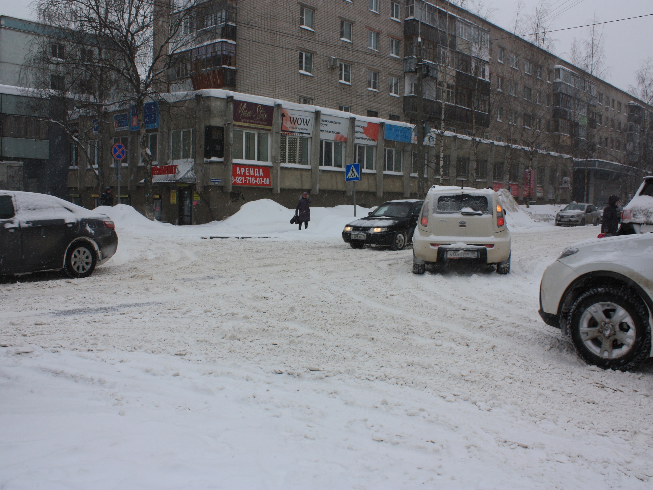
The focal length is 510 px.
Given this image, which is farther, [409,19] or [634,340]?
[409,19]

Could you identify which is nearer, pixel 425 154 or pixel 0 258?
pixel 0 258

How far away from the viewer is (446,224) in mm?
9717

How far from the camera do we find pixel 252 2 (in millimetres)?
31928

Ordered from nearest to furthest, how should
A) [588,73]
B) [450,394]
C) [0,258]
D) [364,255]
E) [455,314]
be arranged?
[450,394] → [455,314] → [0,258] → [364,255] → [588,73]

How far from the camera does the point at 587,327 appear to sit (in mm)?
4568

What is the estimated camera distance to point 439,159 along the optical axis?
37.4 metres

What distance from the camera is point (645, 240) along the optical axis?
174 inches

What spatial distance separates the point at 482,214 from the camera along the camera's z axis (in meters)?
9.63

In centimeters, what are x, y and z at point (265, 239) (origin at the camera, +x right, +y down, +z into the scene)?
(-212, -20, 1775)

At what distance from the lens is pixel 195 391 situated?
373 centimetres

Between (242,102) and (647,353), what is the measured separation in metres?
23.5

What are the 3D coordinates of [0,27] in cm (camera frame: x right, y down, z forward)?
(-2957, -1970, 4633)

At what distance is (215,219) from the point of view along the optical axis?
82.0ft

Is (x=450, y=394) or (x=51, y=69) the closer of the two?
(x=450, y=394)

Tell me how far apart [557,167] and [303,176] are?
34.4 meters

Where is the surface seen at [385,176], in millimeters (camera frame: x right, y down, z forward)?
(3872, -4445, 33189)

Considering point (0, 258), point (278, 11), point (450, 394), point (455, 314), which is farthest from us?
point (278, 11)

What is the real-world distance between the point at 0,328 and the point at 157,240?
37.1 feet

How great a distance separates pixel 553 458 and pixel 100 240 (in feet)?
28.4

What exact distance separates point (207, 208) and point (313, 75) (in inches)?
528

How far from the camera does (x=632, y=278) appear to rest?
169 inches

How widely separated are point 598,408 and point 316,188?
2564 cm
